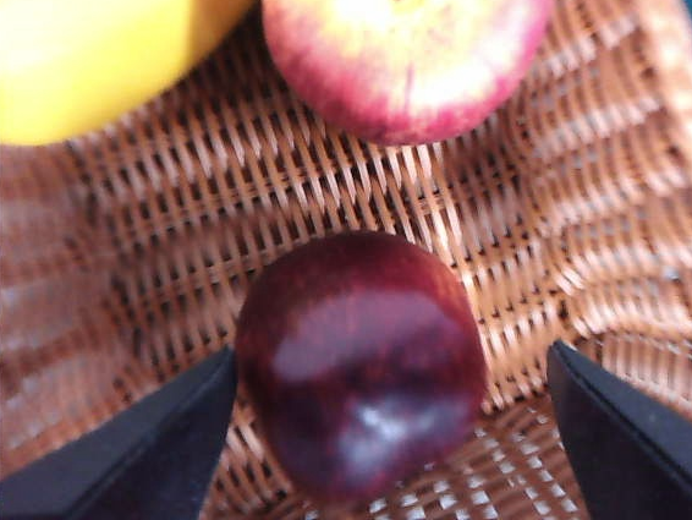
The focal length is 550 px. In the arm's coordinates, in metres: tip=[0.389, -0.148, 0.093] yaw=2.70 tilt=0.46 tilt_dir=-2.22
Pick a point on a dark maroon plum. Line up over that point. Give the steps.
Dark maroon plum: at (362, 381)
Spot straight below the gripper: (398, 360)
Gap right in the picture ≈ -0.009 m
Gap up in the picture ≈ -0.003 m
Picture right, in the arm's axes = (cos(yaw), sin(yaw)) = (cos(2.70), sin(2.70)) = (-0.904, 0.427)
Picture up, in the arm's axes = (-sin(yaw), cos(yaw)) = (-0.427, -0.904)
Move = gap right × picture right + gap up × picture up = -0.009 × (-0.904, 0.427) + (-0.003) × (-0.427, -0.904) = (0.009, -0.001) m
New position = tip + move = (0.389, -0.148) + (0.009, -0.001) = (0.398, -0.149) m
Length of the move = √(0.009² + (-0.001)²) = 0.009 m
Lined up before moving (within 0.02 m)? 0.009 < 0.02, so yes
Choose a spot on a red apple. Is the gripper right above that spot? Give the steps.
Red apple: at (402, 31)
Spot straight below the gripper: (398, 360)
Gap right in the picture ≈ 0.000 m
Gap up in the picture ≈ 0.070 m
Picture right, in the arm's axes = (cos(yaw), sin(yaw)) = (cos(2.70), sin(2.70)) = (-0.904, 0.427)
Picture up, in the arm's axes = (-sin(yaw), cos(yaw)) = (-0.427, -0.904)
Move = gap right × picture right + gap up × picture up = 0.000 × (-0.904, 0.427) + 0.070 × (-0.427, -0.904) = (-0.030, -0.063) m
New position = tip + move = (0.389, -0.148) + (-0.030, -0.063) = (0.359, -0.211) m
Length of the move = √((-0.030)² + (-0.063)²) = 0.070 m
Lined up (within 0.02 m)? 0.070 ≥ 0.02, so no
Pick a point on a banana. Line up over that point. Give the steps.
Banana: at (104, 31)
Spot straight below the gripper: (398, 360)
Gap right in the picture ≈ -0.065 m
Gap up in the picture ≈ 0.073 m
Picture right, in the arm's axes = (cos(yaw), sin(yaw)) = (cos(2.70), sin(2.70)) = (-0.904, 0.427)
Picture up, in the arm's axes = (-sin(yaw), cos(yaw)) = (-0.427, -0.904)
Move = gap right × picture right + gap up × picture up = -0.065 × (-0.904, 0.427) + 0.073 × (-0.427, -0.904) = (0.028, -0.094) m
New position = tip + move = (0.389, -0.148) + (0.028, -0.094) = (0.417, -0.242) m
Length of the move = √(0.028² + (-0.094)²) = 0.098 m
Lined up before moving (within 0.02 m)? 0.098 ≥ 0.02, so no
